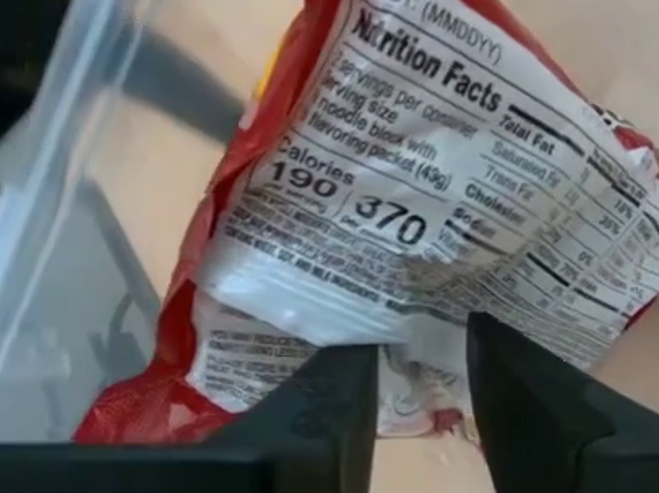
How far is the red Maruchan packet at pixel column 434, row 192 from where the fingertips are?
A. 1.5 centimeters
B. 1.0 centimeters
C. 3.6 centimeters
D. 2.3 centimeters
C
